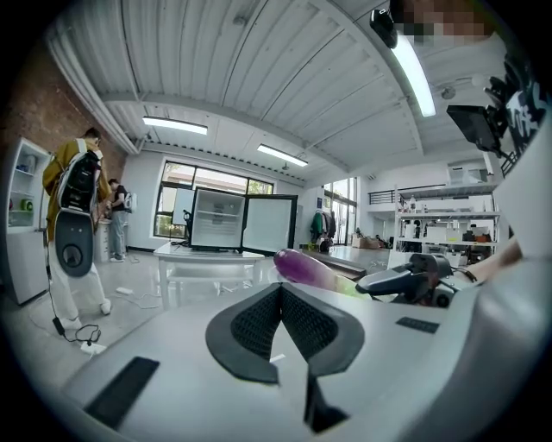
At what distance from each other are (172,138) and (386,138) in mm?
4905

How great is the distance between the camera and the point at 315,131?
2247 millimetres

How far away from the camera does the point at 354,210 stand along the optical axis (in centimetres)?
519.0

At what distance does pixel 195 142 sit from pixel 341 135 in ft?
11.39

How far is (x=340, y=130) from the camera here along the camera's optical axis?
2001 mm

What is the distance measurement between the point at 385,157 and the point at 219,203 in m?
3.75

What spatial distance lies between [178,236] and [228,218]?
10.342ft

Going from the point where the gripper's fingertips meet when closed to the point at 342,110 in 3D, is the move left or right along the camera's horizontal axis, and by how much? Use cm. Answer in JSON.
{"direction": "right", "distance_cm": 104.0}

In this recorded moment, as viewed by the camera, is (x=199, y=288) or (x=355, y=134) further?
(x=355, y=134)

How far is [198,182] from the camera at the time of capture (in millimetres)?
3560

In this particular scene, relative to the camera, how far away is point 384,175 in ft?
13.05

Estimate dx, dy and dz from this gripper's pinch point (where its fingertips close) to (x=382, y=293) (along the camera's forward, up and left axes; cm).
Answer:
(1.6, -4.1, -12.5)

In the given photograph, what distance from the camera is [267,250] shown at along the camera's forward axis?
0.94 metres

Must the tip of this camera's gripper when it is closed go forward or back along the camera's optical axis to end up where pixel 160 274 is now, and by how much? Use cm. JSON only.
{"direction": "forward", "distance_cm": 57.1}

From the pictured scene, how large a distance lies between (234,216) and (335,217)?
4.76 metres

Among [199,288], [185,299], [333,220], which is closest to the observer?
[185,299]

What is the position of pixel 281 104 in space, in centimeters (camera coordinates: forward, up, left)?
(168.0, 183.8, -6.3)

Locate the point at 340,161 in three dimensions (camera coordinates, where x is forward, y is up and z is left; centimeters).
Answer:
(317.8, 161.0, -170.5)

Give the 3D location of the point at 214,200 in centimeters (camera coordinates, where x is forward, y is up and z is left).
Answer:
(112.5, 17.8, 58.3)

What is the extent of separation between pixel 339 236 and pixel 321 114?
468.7 cm

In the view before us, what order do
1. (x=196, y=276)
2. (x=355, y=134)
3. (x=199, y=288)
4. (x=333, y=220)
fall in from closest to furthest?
(x=196, y=276)
(x=199, y=288)
(x=355, y=134)
(x=333, y=220)

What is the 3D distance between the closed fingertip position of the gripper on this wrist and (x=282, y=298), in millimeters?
17

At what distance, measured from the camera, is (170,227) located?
10.075 ft

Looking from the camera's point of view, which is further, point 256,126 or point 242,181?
point 242,181

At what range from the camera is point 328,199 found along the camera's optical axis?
16.656ft

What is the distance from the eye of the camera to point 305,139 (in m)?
2.53
